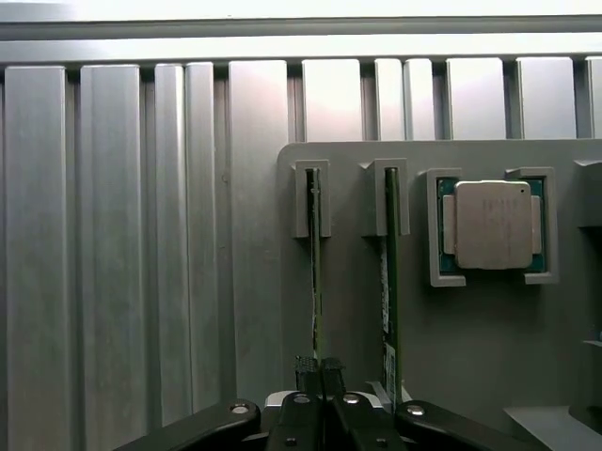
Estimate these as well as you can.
1. Between the grey holder tray located at <470, 367> and the processor located at <491, 225>, how far is it? Roughly is fine.
approximately 75 mm
2. I'd like to know the distance between the upright slot post located at <310, 199> and pixel <133, 356>. Roughly is fine.
approximately 125 mm
3. What is the distance between the camera and the grey holder tray located at <470, 367>? Roughly is fine.
approximately 189 mm
4. Is the gap between the camera and pixel <238, 305> smaller than 100 mm? True or false?
false
5. Compute the depth difference, pixel <217, 260> minus the upright slot post located at <310, 199>. Roughly is fine.
approximately 28 mm
6. Tell me the distance from the viewpoint to the processor located at <491, 225>. Roughly is fine.
approximately 177 mm
7. Pixel <85, 373> is how far from the camera? Roughly is fine.
approximately 191 mm
8. depth of pixel <176, 171>
Roughly is fine.
approximately 196 mm
